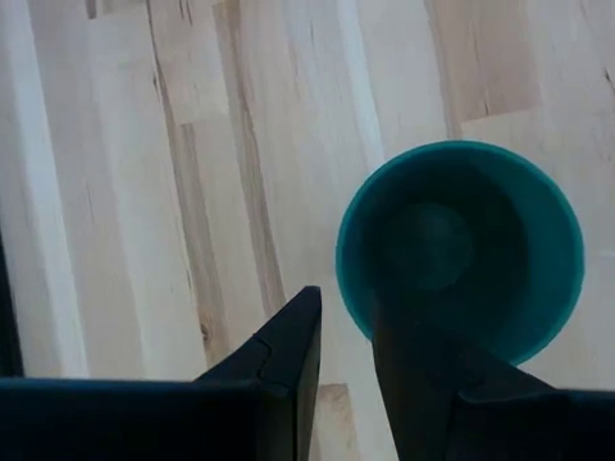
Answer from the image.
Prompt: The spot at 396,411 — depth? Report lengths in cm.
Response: 8.1cm.

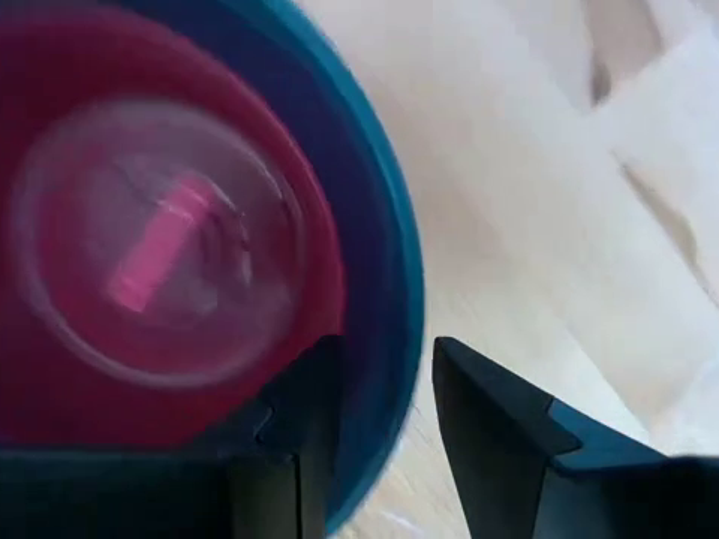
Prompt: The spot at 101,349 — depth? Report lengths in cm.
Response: 15.9cm.

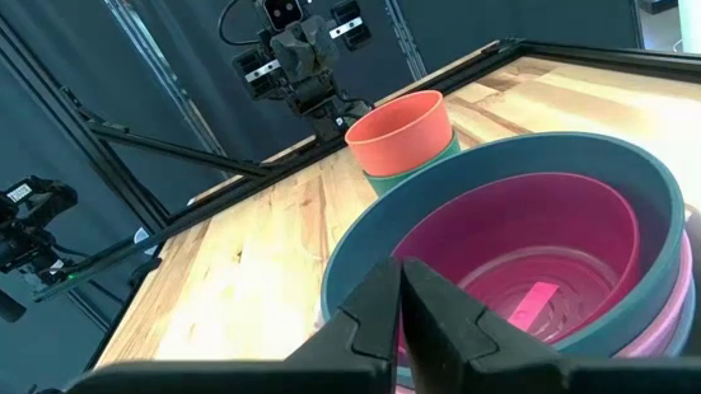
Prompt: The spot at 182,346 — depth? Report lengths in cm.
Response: 43.8cm.

